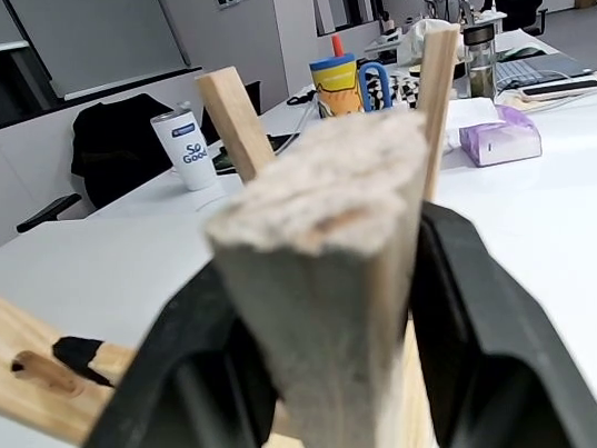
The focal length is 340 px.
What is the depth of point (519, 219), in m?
0.40
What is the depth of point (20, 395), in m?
0.14
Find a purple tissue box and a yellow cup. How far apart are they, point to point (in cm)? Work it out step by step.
Purple tissue box: pixel (508, 141), depth: about 52.6 cm
Yellow cup: pixel (335, 76), depth: about 57.8 cm
Gap in the image plane: about 29.6 cm
Depth gap = 57.8 - 52.6 = 5.2 cm
Total distance = sqrt(gap in the image plane^2 + depth gap^2) = sqrt(29.6^2 + 5.2^2) = 30.1 cm
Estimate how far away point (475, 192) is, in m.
0.48
